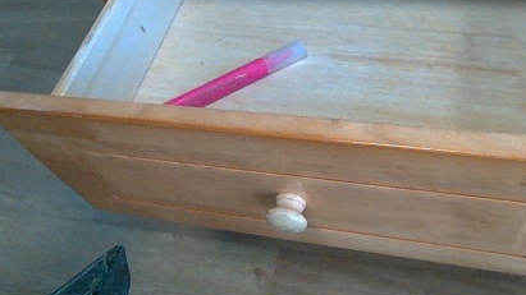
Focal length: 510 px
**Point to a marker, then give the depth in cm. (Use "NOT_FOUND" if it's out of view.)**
<236, 79>, 41.7 cm

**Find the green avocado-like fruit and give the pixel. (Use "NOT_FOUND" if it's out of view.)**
NOT_FOUND

